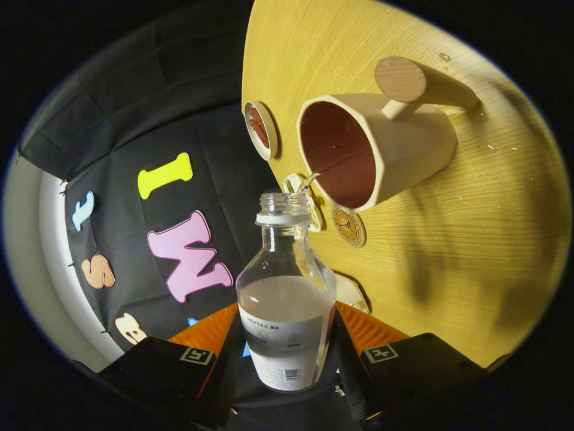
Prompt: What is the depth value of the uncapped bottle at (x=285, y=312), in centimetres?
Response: Approx. 9.0 centimetres

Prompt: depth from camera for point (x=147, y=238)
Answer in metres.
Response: Approx. 0.707 metres

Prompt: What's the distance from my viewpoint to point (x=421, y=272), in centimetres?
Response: Approx. 20.8 centimetres

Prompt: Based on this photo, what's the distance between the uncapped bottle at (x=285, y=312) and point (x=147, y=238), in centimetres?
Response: Approx. 87.7 centimetres

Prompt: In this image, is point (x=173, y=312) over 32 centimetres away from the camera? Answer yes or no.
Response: Yes

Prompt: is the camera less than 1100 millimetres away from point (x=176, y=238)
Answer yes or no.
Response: Yes

